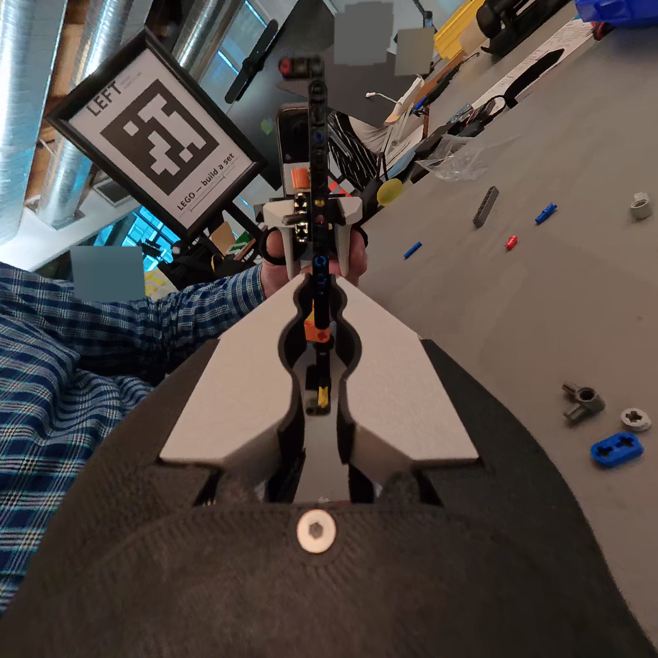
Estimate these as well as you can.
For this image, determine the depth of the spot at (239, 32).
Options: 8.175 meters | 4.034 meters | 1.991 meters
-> 4.034 meters
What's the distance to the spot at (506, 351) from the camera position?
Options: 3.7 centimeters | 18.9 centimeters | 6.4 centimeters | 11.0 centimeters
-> 18.9 centimeters
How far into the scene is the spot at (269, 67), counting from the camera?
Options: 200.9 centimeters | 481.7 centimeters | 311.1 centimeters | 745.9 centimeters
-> 311.1 centimeters
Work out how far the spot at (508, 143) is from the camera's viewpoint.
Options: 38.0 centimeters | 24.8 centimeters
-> 38.0 centimeters
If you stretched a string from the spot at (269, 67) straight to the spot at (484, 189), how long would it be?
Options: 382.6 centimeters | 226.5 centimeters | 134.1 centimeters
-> 382.6 centimeters
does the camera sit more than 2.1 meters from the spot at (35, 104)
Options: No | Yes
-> Yes
